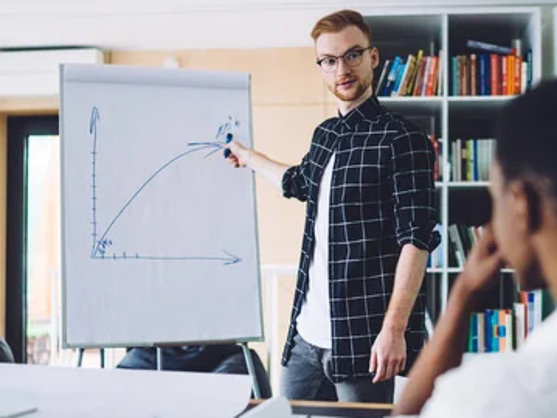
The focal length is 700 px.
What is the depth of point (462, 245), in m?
3.592
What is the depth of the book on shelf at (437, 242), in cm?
354.3
